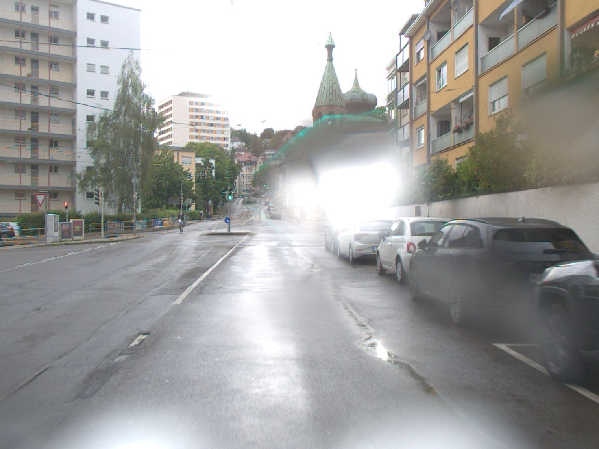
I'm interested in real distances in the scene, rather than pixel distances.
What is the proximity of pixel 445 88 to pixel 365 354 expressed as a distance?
32.8 meters

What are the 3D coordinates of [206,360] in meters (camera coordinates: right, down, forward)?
(-1.07, 1.50, 7.54)

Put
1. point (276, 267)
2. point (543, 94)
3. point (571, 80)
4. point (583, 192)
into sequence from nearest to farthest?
point (583, 192) → point (276, 267) → point (571, 80) → point (543, 94)

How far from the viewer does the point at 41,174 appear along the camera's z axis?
233ft

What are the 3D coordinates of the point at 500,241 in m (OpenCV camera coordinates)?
(2.66, 0.22, 8.84)

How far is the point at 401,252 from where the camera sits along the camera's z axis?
15433mm

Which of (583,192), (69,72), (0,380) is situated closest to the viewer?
(0,380)

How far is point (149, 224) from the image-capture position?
70.7 m

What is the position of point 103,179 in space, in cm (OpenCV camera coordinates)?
(-2029, -438, 6690)

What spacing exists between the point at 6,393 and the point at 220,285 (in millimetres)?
9235

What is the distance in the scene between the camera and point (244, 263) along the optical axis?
22117mm

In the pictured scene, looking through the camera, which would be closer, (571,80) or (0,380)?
(0,380)

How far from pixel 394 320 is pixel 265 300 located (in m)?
3.13

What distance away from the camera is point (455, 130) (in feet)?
120

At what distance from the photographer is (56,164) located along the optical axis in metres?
70.5

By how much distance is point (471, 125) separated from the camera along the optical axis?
3389cm

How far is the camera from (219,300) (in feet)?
42.4

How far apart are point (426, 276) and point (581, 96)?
1506 centimetres

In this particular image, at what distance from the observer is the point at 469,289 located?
9.06 m

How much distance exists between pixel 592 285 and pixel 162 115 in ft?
223

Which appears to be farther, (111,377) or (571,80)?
(571,80)

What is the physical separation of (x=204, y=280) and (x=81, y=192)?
186ft
